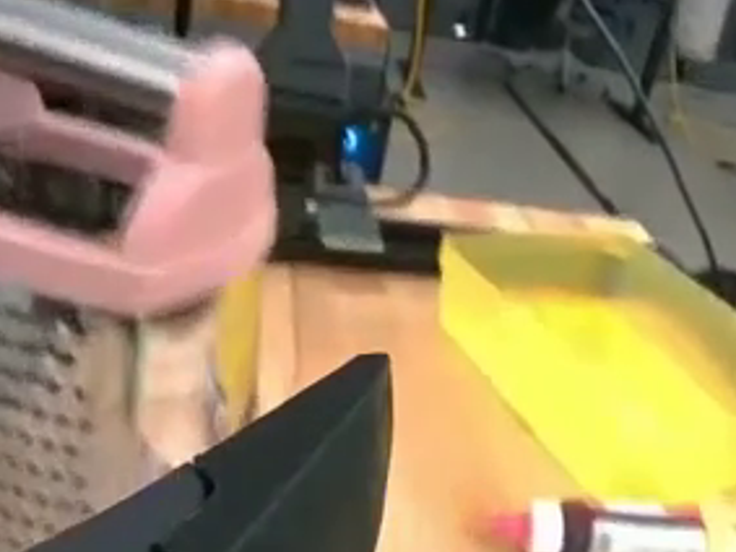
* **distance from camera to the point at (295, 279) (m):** 0.68
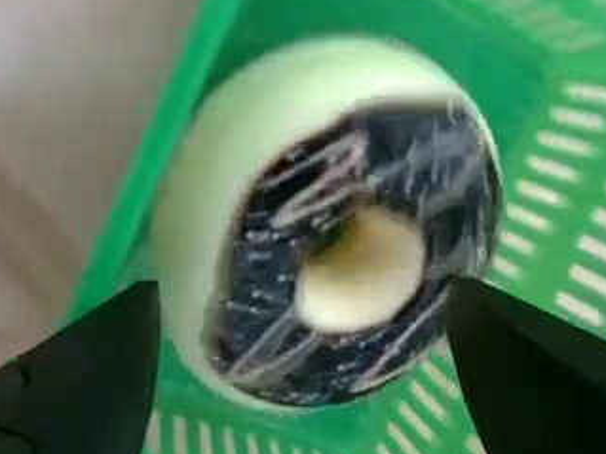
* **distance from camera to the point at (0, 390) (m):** 0.06
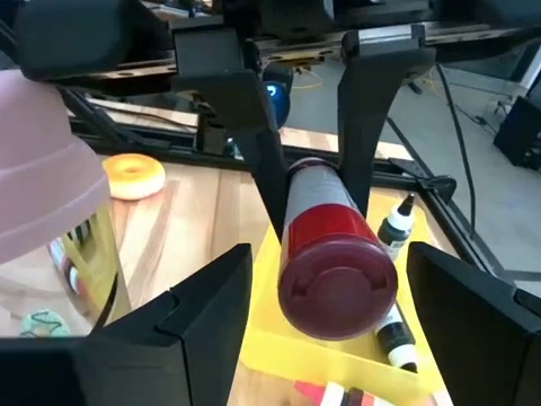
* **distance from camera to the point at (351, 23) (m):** 0.13
